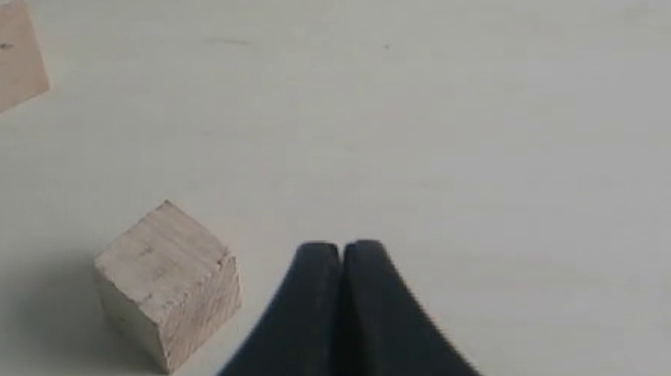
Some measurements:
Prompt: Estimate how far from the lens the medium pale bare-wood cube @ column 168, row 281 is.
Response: 34.8cm.

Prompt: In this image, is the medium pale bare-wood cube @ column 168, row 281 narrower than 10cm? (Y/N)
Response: Y.

